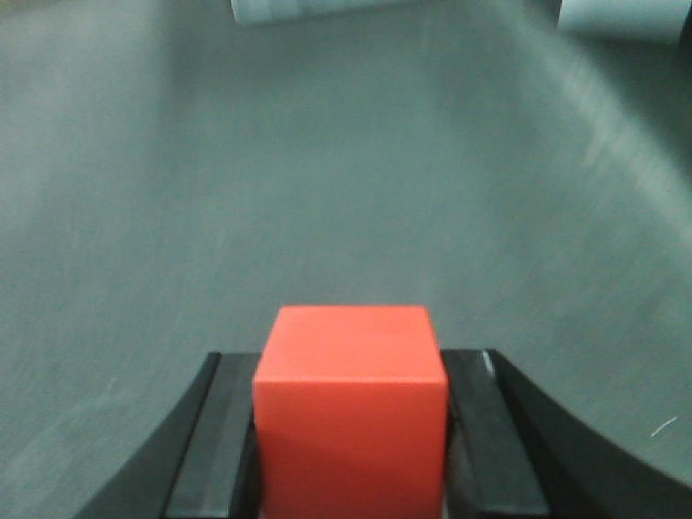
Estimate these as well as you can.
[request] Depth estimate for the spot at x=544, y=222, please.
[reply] 38.5 cm
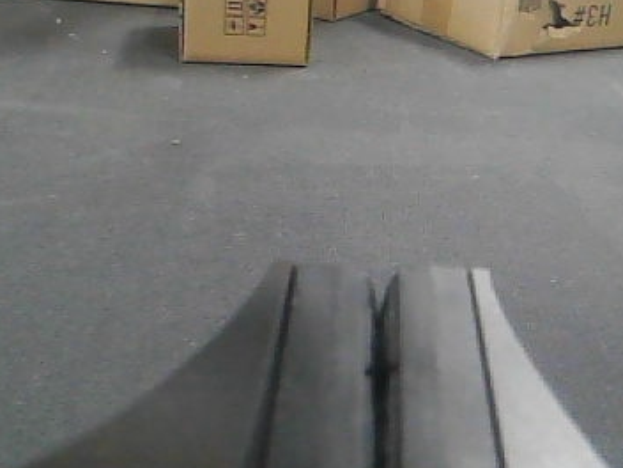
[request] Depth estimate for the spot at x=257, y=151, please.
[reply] 58.4 cm
